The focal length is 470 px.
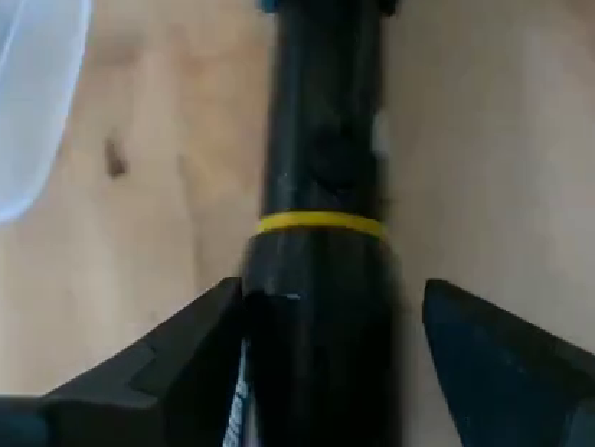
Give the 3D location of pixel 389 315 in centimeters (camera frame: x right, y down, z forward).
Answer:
(2.0, 1.9, 10.0)

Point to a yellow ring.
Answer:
(319, 222)

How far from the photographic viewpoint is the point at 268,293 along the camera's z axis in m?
0.097

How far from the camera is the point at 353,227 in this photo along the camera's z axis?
10.3 centimetres

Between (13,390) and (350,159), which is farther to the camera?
(13,390)

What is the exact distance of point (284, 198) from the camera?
10.7 centimetres

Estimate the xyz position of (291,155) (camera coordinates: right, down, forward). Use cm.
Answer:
(-0.1, -1.6, 11.1)

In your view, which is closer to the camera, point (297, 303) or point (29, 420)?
point (29, 420)

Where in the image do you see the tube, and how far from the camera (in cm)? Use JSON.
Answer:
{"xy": [323, 127], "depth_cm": 11.2}

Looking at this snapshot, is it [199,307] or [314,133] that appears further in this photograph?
[314,133]

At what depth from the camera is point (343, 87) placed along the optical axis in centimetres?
11.7

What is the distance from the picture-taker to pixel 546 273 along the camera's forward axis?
0.145 metres

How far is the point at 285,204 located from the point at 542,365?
60mm

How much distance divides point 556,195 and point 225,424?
0.126m

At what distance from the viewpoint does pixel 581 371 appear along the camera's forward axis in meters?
0.065

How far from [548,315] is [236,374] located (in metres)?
0.101

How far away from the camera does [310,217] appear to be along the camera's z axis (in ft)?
0.338

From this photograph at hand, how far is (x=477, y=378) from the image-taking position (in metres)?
0.078

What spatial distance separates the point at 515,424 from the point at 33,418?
62mm

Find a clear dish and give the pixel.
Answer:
(13, 170)
